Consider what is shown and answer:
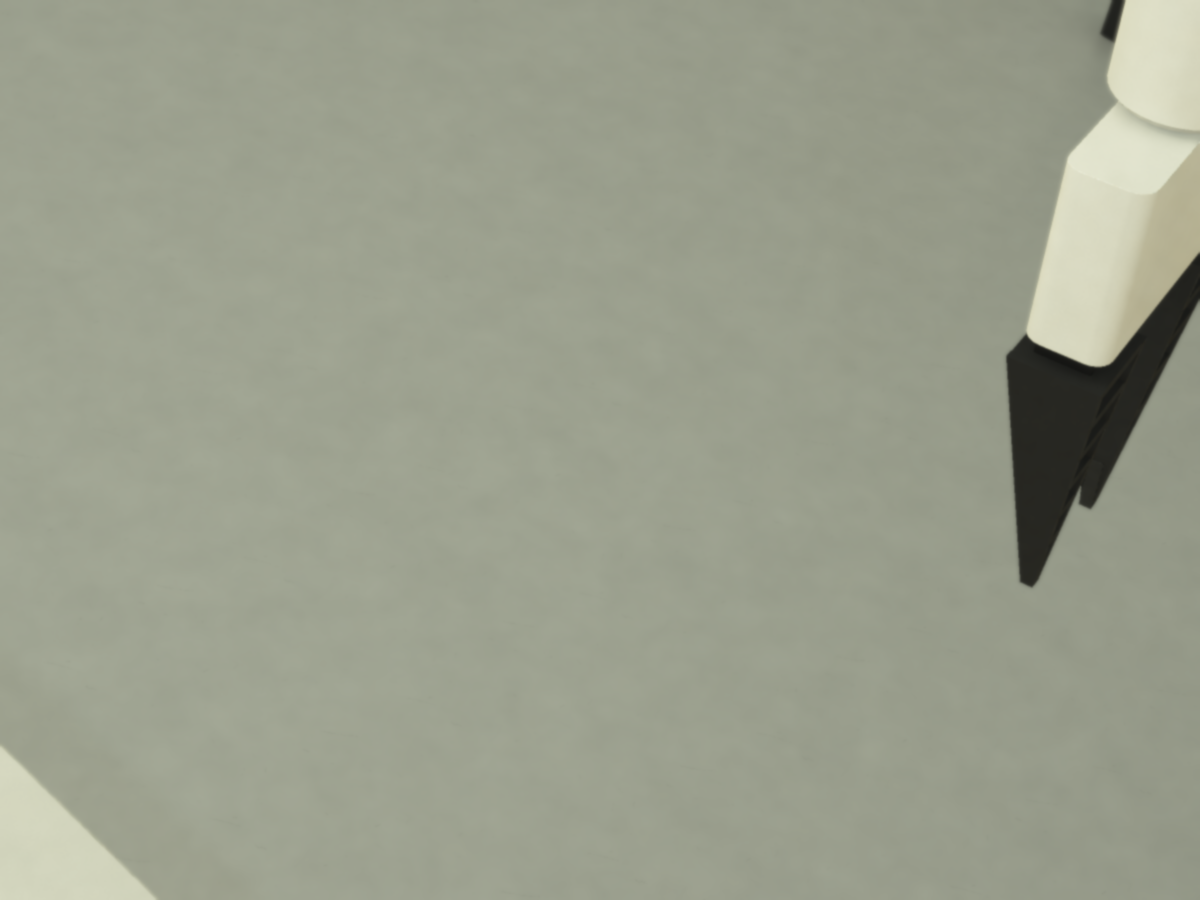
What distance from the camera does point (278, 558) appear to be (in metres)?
2.40

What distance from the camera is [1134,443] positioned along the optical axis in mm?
2801

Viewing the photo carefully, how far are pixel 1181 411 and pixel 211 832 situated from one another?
134.4 cm

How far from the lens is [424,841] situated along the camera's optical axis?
2155 millimetres

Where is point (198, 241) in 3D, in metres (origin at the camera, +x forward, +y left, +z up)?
(2.788, 0.472, 0.245)

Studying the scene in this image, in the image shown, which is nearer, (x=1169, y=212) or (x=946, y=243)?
(x=1169, y=212)

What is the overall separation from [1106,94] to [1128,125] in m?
2.88

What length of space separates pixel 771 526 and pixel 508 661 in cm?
37.8

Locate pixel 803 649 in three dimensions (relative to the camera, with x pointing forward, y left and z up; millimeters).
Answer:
(2434, -209, -205)

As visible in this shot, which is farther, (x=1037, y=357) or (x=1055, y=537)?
(x=1055, y=537)

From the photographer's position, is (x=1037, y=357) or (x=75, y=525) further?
(x=75, y=525)

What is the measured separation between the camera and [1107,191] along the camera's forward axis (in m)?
0.63

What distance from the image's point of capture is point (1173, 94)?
2.099ft

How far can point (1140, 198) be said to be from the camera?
0.63 meters

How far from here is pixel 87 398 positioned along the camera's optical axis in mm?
2541

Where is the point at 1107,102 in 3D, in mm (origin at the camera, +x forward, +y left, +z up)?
(3415, -730, 500)

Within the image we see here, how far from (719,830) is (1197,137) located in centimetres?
164.0

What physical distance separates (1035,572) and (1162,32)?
19.1 cm

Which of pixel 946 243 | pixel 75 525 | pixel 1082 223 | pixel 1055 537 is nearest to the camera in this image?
pixel 1082 223

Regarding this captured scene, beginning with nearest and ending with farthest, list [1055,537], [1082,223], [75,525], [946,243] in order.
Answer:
[1082,223], [1055,537], [75,525], [946,243]

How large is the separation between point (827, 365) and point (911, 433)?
0.14 m

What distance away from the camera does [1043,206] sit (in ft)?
10.40

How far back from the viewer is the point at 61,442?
8.139 feet
